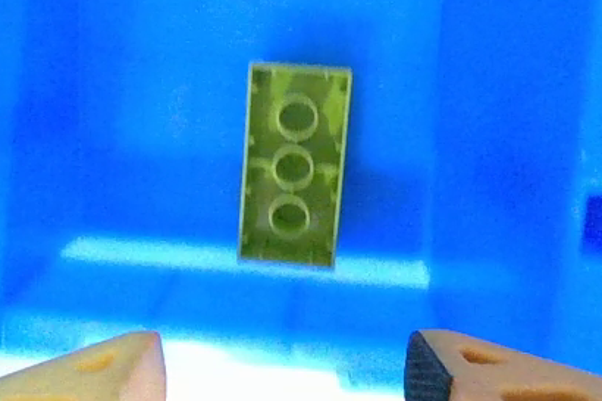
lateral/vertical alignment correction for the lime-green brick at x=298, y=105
0.005 m to the right, 0.004 m up
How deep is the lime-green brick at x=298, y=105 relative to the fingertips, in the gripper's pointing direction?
0.098 m
